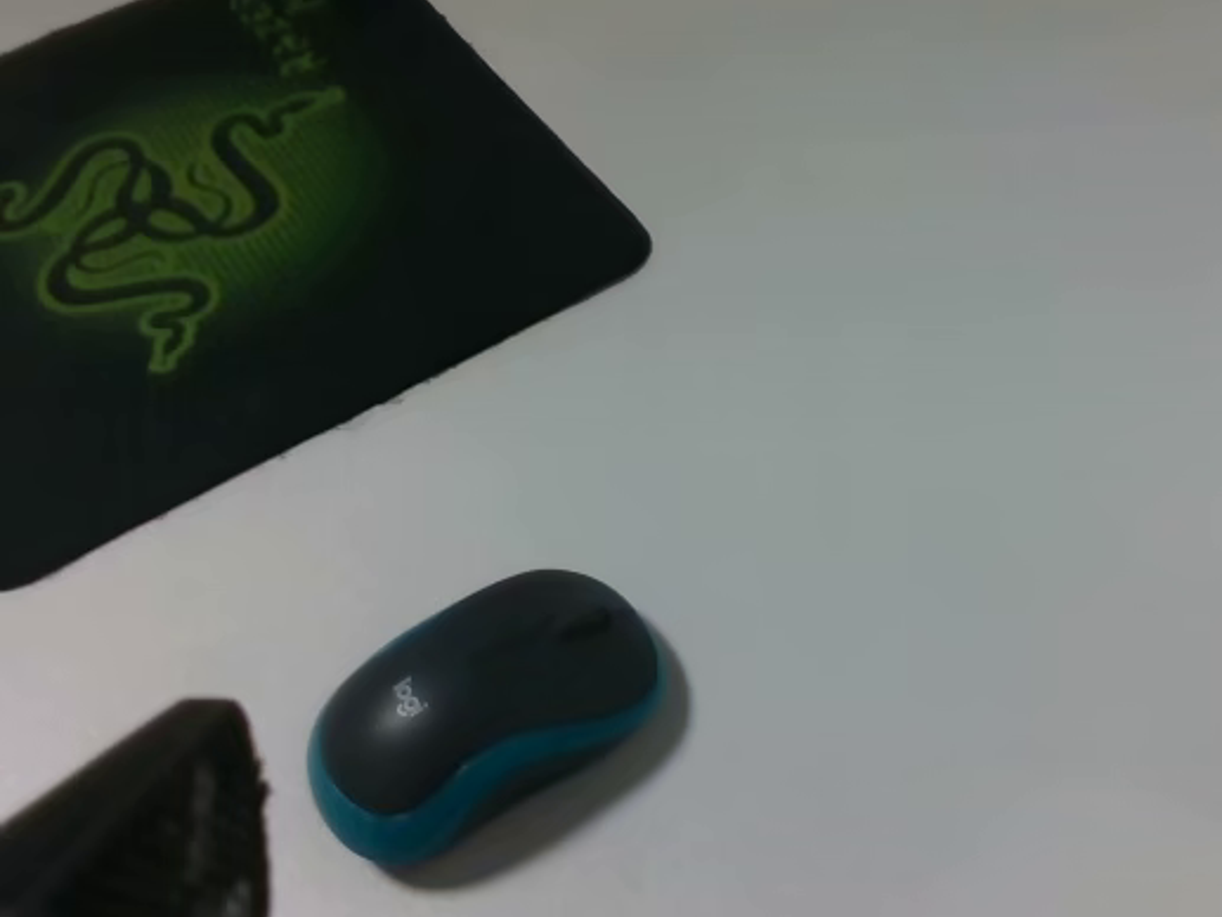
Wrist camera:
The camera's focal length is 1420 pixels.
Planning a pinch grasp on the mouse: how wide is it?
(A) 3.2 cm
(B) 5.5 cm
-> (B)
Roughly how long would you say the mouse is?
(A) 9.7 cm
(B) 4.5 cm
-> (A)
